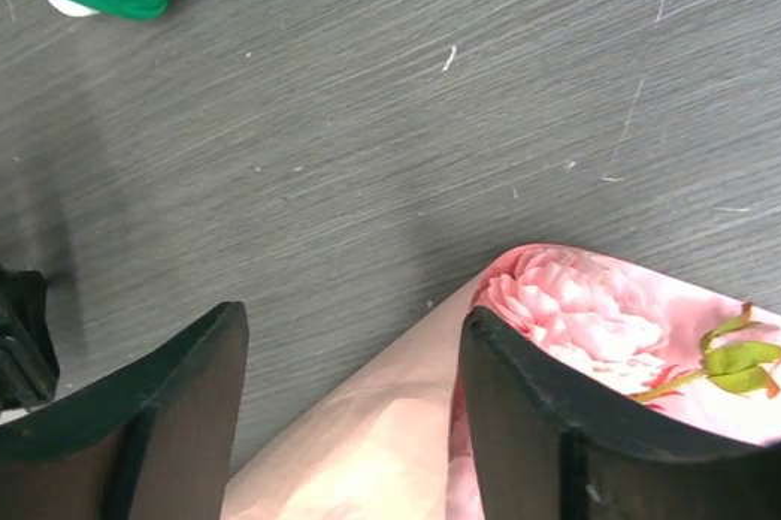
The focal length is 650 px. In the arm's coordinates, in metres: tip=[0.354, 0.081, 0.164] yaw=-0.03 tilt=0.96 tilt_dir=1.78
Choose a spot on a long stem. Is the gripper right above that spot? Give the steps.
Long stem: at (680, 381)
Spot straight below the gripper: (440, 301)
Error right in the picture ~ 0.087 m
Error up in the picture ~ -0.030 m
Picture right, in the arm's axes = (cos(yaw), sin(yaw)) = (cos(-0.03), sin(-0.03)) = (1.000, -0.030)
Picture up, in the arm's axes = (-sin(yaw), cos(yaw)) = (0.030, 1.000)
Move = error right * picture right + error up * picture up = 0.087 * (1.000, -0.030) + (-0.030) * (0.030, 1.000) = (0.086, -0.033) m
Target = tip + move = (0.354, 0.081) + (0.086, -0.033) = (0.440, 0.048) m
Length of the move = sqrt(0.086**2 + (-0.033)**2) = 0.092 m
Lined up (within 0.02 m)? 0.092 >= 0.02, so no
